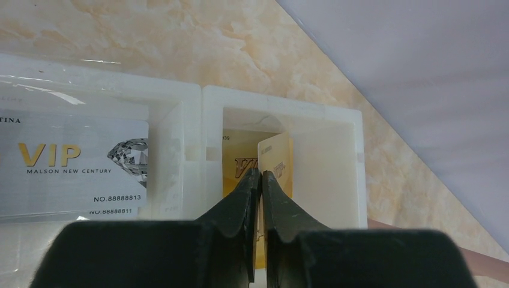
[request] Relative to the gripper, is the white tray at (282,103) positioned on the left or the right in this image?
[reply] right
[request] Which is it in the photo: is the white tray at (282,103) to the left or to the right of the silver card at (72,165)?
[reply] right
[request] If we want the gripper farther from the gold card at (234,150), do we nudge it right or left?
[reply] right
